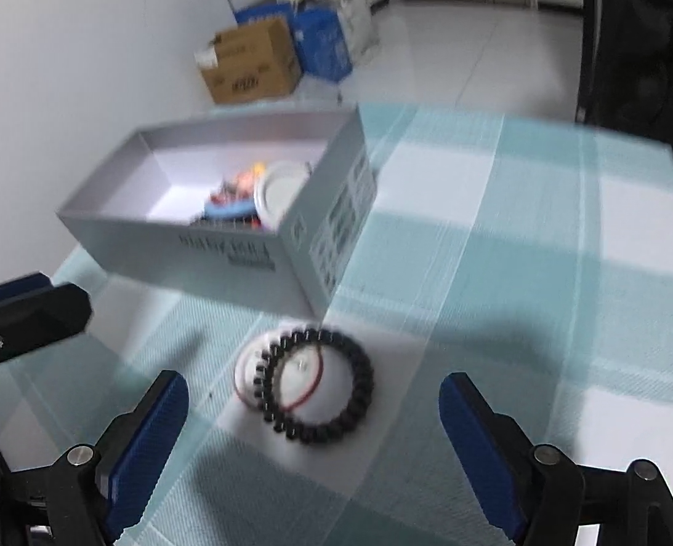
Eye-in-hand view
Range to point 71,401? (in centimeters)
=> ~17.5 centimeters
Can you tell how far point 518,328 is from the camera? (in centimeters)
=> ~15.1 centimeters
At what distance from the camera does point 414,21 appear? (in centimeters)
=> ~166.7 centimeters
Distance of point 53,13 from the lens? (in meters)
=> ~0.575 meters
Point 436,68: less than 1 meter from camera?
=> no
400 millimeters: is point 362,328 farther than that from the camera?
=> no
